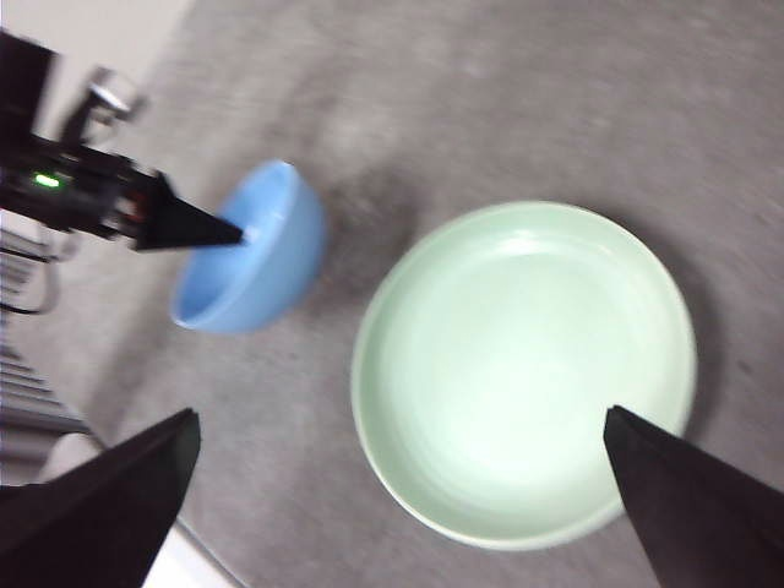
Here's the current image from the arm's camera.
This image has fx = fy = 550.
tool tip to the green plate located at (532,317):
23 cm
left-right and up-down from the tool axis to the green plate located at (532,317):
Right 8 cm; down 6 cm
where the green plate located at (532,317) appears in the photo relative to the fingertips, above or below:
Above
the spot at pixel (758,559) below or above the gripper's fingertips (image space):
Below
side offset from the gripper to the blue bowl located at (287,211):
Left 7 cm
